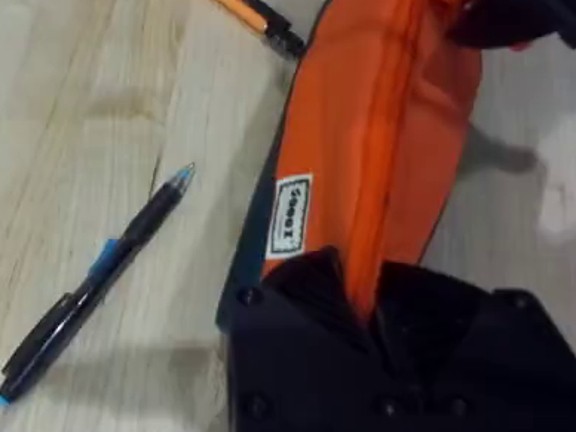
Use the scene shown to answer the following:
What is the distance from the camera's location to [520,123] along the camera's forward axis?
31.2 cm

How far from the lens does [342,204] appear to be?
196 millimetres

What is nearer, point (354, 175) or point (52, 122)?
point (354, 175)

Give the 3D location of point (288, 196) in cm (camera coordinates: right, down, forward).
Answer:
(0.0, -0.8, 22.0)

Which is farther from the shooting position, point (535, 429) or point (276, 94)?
point (276, 94)

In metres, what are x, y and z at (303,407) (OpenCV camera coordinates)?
(0.003, 0.039, 0.110)

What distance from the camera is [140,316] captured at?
10.02 inches

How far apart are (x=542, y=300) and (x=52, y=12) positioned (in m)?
0.313

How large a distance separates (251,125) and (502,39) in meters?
0.127

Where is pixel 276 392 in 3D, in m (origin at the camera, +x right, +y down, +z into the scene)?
(-0.002, 0.037, 0.114)

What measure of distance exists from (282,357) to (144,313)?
5.85 inches

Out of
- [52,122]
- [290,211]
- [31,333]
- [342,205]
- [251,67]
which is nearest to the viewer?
[342,205]

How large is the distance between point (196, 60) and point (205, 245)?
0.113 metres

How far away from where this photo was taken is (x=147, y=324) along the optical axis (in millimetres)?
254

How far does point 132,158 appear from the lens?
285 millimetres

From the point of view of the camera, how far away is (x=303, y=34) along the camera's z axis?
32.4 cm

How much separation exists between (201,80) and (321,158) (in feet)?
0.407

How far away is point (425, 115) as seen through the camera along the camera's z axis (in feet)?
0.739

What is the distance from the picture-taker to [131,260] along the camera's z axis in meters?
0.264

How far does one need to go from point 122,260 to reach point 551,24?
0.198 metres

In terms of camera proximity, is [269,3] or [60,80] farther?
[269,3]

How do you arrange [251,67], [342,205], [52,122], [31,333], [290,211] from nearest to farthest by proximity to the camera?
[342,205] → [290,211] → [31,333] → [52,122] → [251,67]

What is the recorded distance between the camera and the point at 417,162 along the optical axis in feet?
0.728
